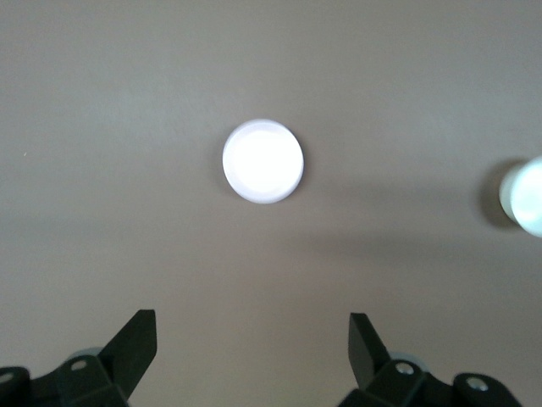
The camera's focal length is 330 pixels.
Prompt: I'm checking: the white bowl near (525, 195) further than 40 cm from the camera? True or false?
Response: True.

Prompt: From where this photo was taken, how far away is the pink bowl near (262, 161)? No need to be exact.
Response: The depth is 52 cm.

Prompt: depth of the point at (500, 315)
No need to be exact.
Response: Estimated at 57 cm.

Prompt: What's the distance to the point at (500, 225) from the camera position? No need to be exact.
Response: That's 54 cm.

